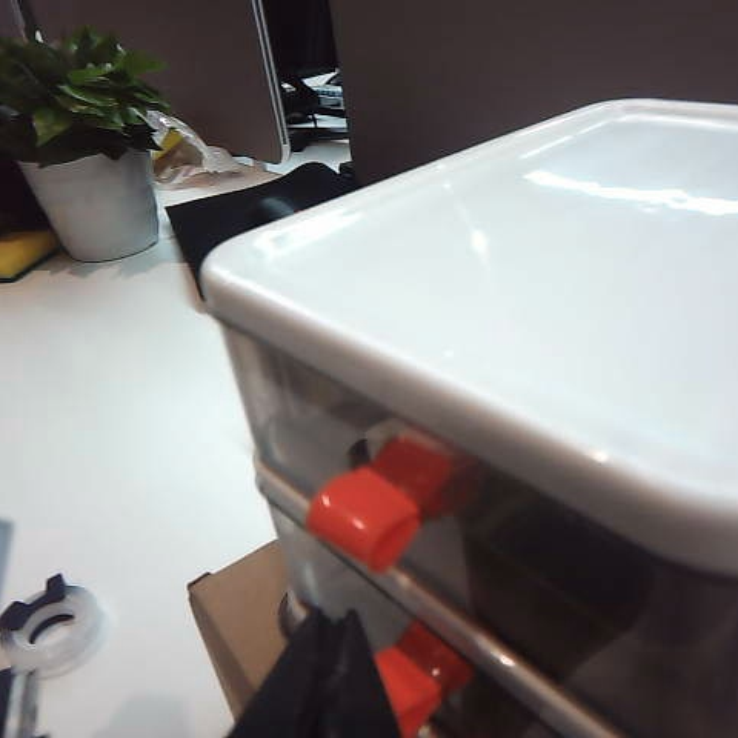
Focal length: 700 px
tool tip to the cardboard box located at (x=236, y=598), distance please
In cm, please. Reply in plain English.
Straight-line range from the fingertips to the cardboard box located at (x=236, y=598): 19.4 centimeters.
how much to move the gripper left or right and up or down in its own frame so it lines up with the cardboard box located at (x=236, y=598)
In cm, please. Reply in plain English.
The in-plane displacement from the gripper axis to the cardboard box located at (x=236, y=598) amounts to 5.8 centimeters left and 13.9 centimeters down.
